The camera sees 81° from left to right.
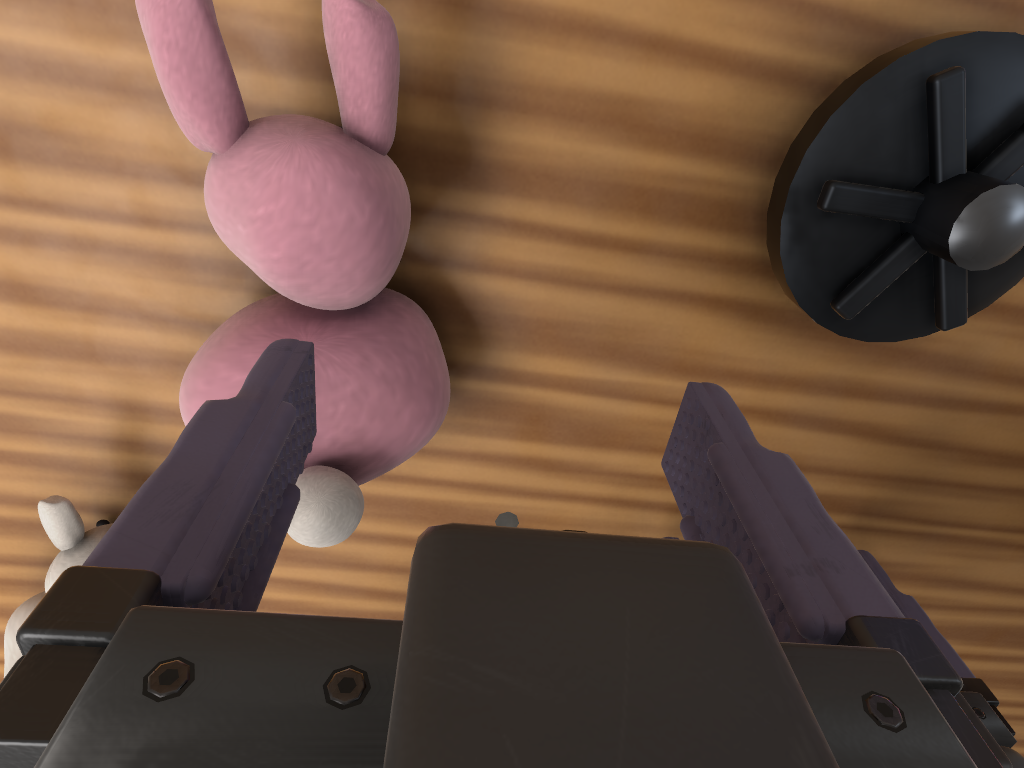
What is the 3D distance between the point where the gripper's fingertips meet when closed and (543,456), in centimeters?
14.8

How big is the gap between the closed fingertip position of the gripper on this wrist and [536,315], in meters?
0.112

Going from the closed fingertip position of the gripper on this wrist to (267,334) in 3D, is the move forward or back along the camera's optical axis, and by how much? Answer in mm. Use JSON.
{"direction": "forward", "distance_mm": 45}

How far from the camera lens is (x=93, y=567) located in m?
0.080

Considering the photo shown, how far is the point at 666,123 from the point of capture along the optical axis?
22.6cm

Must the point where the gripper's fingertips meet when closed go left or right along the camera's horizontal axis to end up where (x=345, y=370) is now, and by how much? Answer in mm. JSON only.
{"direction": "left", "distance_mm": 54}

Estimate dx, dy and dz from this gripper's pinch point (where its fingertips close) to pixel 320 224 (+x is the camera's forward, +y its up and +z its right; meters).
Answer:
(0.010, 0.051, -0.051)

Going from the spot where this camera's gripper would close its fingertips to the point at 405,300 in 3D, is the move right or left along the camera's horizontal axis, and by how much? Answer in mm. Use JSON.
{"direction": "left", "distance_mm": 38}

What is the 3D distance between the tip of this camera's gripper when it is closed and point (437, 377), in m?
0.079

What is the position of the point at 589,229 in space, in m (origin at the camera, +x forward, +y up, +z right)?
(0.245, 0.063, 0.032)

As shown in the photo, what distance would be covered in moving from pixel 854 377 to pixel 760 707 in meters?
0.286

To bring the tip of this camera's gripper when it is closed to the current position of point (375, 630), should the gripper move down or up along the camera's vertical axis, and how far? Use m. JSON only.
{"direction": "down", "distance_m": 0.022}

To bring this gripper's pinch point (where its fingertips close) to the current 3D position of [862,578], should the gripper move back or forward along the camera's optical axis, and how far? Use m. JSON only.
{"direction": "back", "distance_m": 0.057}

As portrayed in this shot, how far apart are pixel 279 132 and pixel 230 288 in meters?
0.101

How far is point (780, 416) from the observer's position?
11.69 inches

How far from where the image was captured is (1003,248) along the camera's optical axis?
190mm

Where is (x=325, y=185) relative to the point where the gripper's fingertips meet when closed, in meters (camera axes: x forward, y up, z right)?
(0.007, 0.061, -0.048)

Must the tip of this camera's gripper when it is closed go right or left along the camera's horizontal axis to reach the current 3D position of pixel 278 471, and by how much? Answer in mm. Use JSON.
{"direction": "left", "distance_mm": 45}

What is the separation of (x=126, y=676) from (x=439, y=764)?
0.042 meters

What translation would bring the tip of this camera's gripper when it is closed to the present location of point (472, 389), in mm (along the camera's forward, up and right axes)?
(122, 3, -15)
